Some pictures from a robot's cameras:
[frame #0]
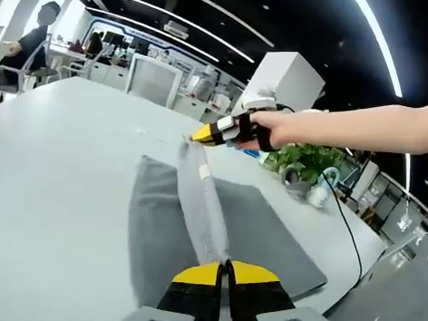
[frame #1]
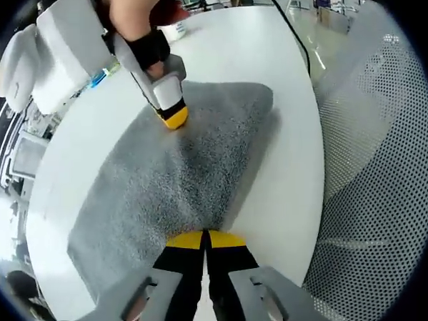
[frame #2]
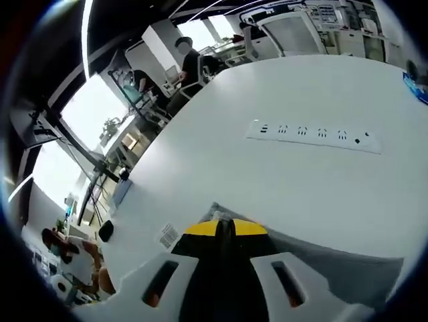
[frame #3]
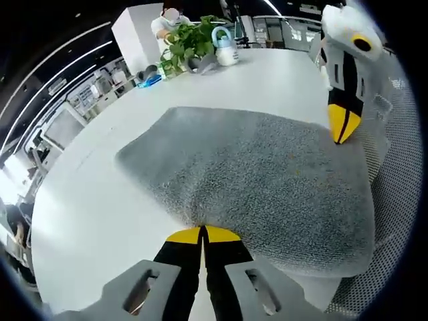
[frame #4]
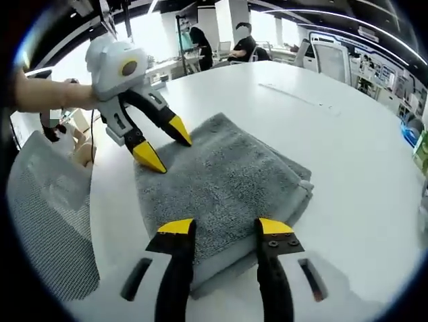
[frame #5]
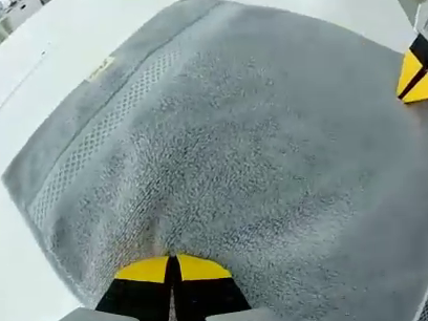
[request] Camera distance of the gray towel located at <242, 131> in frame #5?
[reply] About 15cm.
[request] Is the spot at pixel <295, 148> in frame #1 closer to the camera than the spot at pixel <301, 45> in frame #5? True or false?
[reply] True.
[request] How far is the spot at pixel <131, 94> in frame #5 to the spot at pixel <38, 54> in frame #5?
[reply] About 30cm.
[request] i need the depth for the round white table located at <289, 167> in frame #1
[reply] About 13cm.
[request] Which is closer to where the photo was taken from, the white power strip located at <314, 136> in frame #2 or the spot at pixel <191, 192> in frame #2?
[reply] The white power strip located at <314, 136> in frame #2.
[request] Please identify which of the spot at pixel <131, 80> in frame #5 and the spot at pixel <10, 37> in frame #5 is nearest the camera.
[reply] The spot at pixel <131, 80> in frame #5.
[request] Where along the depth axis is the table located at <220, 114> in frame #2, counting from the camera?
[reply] About 43cm.
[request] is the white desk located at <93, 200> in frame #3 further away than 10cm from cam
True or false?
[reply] True.
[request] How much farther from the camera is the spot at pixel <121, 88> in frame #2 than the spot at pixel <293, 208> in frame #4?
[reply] 112cm.
